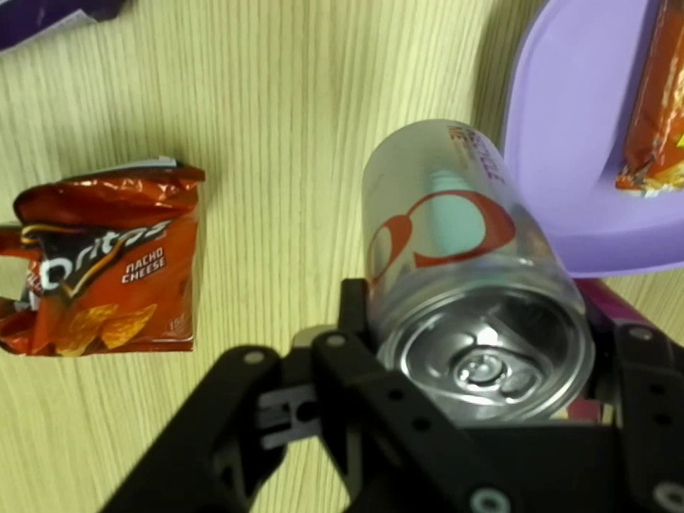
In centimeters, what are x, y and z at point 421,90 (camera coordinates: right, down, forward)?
(4.3, -9.0, 28.4)

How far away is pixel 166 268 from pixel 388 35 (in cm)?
16.8

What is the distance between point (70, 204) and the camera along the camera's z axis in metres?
0.237

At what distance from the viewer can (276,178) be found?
0.999 ft

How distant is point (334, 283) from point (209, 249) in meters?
0.083

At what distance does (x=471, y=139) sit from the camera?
185mm

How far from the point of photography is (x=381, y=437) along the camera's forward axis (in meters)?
0.089

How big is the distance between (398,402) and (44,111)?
0.265 meters

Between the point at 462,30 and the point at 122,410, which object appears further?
the point at 122,410

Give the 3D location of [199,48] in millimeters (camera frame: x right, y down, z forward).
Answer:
(-71, -104, 265)

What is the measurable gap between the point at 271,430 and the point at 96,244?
0.532 ft

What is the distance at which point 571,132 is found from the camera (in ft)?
0.985

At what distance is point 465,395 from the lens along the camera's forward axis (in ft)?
0.444

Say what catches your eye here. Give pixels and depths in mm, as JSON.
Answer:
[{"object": "plate", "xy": [569, 156], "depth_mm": 308}]

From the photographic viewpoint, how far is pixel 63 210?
0.769 ft

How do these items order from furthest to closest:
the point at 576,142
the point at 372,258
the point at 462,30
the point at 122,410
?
the point at 122,410 → the point at 576,142 → the point at 462,30 → the point at 372,258

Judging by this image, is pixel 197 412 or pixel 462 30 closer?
pixel 197 412

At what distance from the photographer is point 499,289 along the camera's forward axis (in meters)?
0.123
